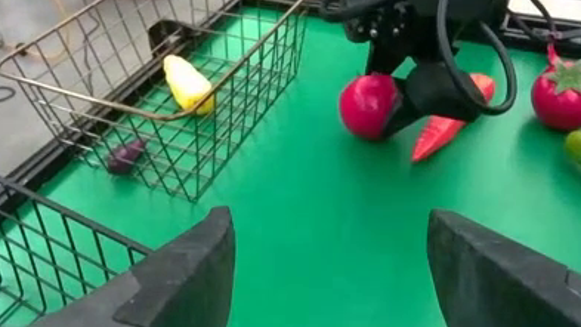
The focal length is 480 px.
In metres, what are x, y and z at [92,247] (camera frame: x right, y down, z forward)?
(-0.175, 0.074, 0.425)

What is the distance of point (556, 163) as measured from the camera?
46.5 cm

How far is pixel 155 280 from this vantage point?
72mm

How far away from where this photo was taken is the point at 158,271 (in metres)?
0.075

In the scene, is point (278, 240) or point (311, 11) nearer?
point (278, 240)

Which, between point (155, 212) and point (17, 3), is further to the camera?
point (17, 3)

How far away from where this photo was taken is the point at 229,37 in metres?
0.685

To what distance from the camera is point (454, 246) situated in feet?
0.300

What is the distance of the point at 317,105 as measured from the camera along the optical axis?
21.88 inches

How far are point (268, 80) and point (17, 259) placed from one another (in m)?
0.333

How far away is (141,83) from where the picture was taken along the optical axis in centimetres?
59.0

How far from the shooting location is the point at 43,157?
501 millimetres

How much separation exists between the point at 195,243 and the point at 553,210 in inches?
16.53

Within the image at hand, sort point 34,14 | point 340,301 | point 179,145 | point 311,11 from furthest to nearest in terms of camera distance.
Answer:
point 34,14, point 311,11, point 179,145, point 340,301

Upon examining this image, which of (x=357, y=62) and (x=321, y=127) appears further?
(x=357, y=62)

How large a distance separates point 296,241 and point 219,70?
298mm

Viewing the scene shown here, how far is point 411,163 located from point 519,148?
0.112 meters

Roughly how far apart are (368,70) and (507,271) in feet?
1.433

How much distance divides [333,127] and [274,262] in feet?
0.603

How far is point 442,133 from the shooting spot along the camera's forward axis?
0.479 meters

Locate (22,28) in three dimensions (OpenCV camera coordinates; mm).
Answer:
(-1461, -734, 2568)

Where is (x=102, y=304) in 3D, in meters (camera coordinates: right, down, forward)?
(-0.025, 0.019, 0.065)

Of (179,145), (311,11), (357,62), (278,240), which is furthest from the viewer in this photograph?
(311,11)
